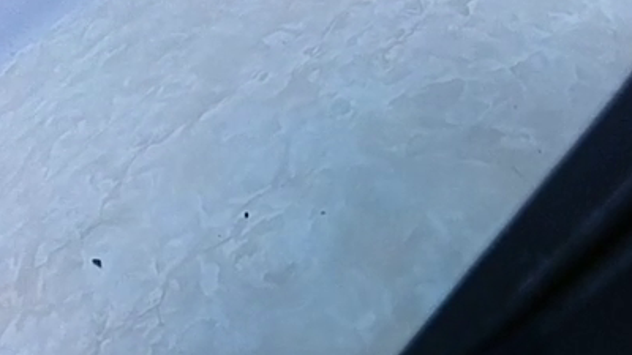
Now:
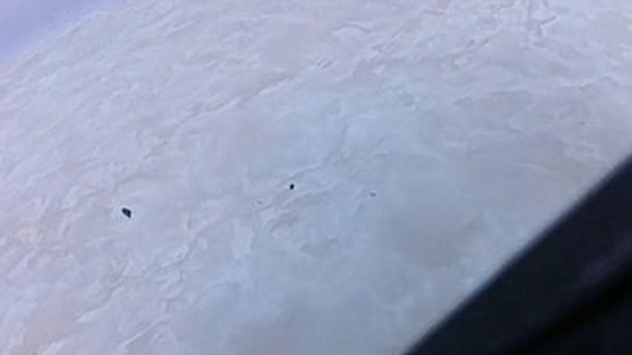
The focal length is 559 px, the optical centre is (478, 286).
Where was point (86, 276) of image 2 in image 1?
[72, 333]
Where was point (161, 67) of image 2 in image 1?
[103, 100]
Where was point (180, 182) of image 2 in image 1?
[142, 224]
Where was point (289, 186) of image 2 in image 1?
[244, 215]
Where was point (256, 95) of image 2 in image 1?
[199, 120]
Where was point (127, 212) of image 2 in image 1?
[97, 262]
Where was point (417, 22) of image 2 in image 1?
[345, 17]
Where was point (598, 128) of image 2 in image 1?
[531, 111]
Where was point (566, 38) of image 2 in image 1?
[494, 14]
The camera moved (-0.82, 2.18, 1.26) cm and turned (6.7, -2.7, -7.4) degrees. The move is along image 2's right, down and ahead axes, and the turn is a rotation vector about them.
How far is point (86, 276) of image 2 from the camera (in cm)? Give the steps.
Same point in image 1: (72, 333)
Lens distortion: too large to triangulate
Depth ~ 16.1 cm
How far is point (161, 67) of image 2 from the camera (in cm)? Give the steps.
Same point in image 1: (103, 100)
Lens distortion: too large to triangulate
Depth ~ 24.2 cm
